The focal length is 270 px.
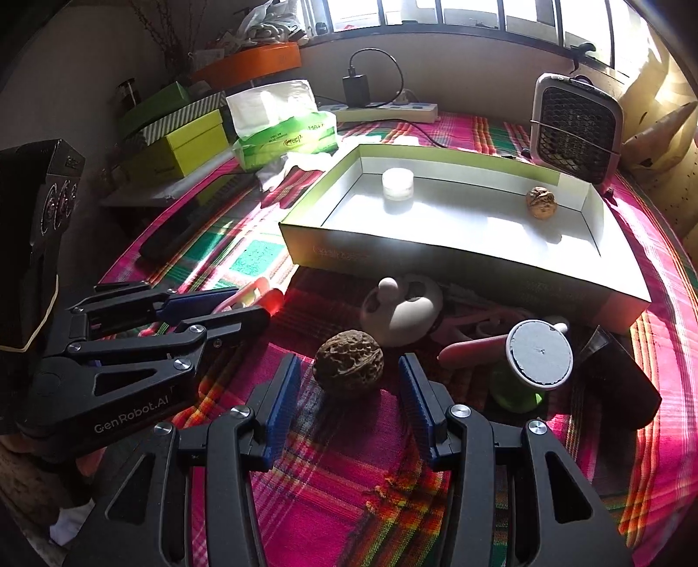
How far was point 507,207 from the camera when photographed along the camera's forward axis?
197mm

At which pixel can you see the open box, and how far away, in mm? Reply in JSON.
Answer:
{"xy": [458, 257], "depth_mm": 126}

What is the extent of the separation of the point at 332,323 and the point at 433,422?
0.091 m

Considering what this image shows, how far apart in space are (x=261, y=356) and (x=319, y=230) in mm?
80

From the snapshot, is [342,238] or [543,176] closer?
[342,238]

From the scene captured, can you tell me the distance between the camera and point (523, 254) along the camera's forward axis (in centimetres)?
16.0

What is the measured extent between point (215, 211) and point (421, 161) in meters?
0.227

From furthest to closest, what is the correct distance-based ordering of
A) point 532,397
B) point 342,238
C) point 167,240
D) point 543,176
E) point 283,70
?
1. point 283,70
2. point 167,240
3. point 543,176
4. point 342,238
5. point 532,397

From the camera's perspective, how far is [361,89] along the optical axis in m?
0.407

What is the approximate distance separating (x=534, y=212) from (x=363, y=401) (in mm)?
200

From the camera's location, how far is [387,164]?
247mm

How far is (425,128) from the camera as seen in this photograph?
14.15 inches

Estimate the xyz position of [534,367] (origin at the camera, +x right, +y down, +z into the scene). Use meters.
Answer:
(0.074, 0.030, 0.084)

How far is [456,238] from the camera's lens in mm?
179

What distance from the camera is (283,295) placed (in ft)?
0.545

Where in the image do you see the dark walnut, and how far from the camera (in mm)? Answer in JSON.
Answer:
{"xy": [349, 363], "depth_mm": 109}

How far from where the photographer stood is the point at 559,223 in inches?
6.90

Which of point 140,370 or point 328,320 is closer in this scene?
point 140,370

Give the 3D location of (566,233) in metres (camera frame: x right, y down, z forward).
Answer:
(0.185, -0.050, 0.167)
